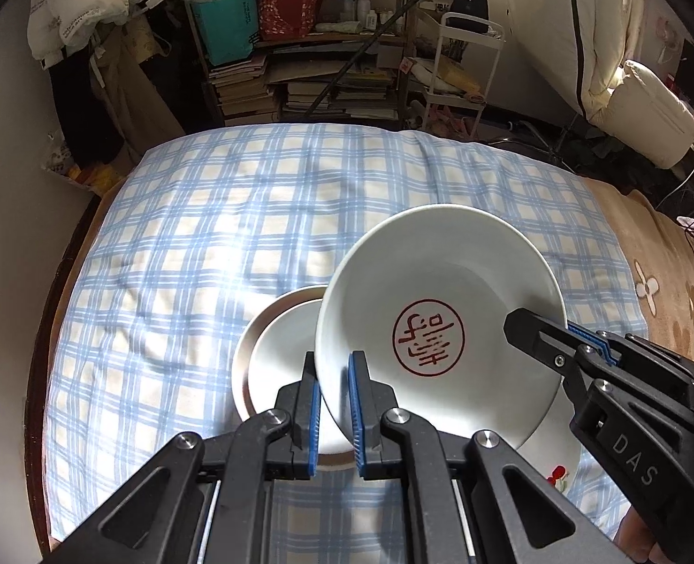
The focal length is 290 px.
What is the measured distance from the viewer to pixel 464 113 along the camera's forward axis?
107.0cm

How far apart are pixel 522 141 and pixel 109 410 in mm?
1436

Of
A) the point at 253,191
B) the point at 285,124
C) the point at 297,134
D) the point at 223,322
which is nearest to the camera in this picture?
the point at 223,322

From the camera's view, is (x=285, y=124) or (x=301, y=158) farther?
(x=285, y=124)

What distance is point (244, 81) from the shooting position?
753 millimetres

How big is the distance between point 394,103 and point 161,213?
935 mm

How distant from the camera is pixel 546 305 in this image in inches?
4.56

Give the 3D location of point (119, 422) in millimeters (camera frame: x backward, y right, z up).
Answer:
(-211, -242, -150)

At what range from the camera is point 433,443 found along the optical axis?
64mm

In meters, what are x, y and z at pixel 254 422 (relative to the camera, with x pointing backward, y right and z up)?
(-0.072, -0.026, -0.040)

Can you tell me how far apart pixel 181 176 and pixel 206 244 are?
152 millimetres

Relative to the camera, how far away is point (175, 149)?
1.347ft

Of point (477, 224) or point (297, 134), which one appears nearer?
point (477, 224)

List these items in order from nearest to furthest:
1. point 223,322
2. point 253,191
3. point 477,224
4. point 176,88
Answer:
1. point 477,224
2. point 223,322
3. point 253,191
4. point 176,88

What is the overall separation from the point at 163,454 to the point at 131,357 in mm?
271

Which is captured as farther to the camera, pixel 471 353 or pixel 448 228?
pixel 471 353

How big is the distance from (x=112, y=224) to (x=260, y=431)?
18.28 inches

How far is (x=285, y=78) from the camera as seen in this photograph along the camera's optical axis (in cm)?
78.4

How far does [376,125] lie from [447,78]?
1.291 feet

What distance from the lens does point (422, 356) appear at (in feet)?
0.477

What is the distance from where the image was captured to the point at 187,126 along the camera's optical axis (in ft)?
2.713

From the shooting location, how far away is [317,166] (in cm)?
35.7

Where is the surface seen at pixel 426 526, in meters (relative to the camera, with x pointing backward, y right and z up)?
(-0.040, 0.016, -0.047)
